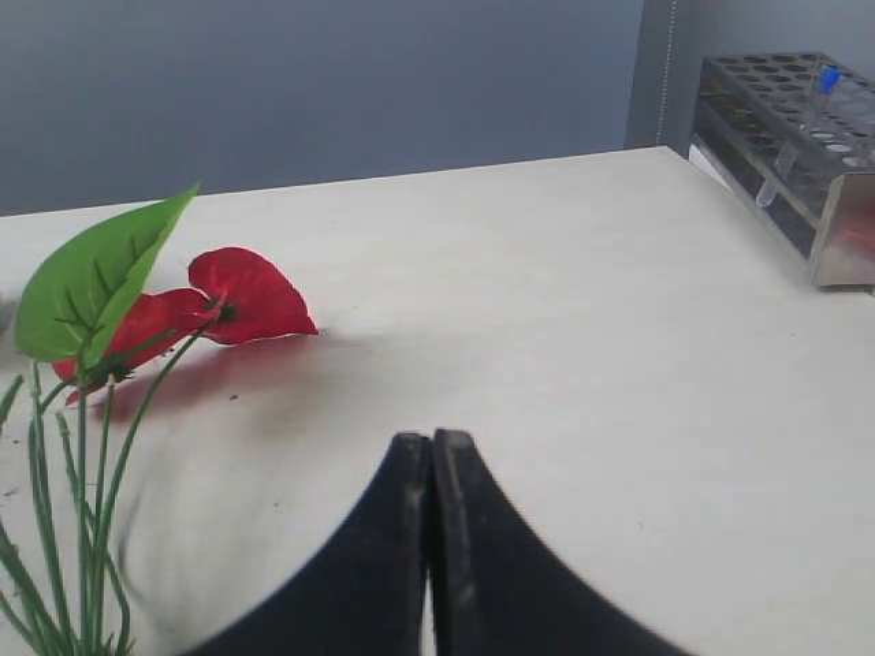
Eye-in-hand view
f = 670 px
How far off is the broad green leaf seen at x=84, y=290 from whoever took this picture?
It's 11.7 inches away.

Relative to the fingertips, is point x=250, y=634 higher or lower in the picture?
In the picture, point x=250, y=634 appears lower than the fingertips.

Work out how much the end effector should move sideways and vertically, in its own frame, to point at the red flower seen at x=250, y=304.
Go 4.3 inches to the left and 2.9 inches down.

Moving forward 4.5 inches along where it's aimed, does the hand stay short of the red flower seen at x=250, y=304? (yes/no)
yes

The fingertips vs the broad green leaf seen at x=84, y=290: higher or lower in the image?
The fingertips are lower in the image.

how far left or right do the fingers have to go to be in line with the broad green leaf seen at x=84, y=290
From here, 5.9 inches to the left.

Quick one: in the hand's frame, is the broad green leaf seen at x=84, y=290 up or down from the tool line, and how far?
Go 1.1 inches down.

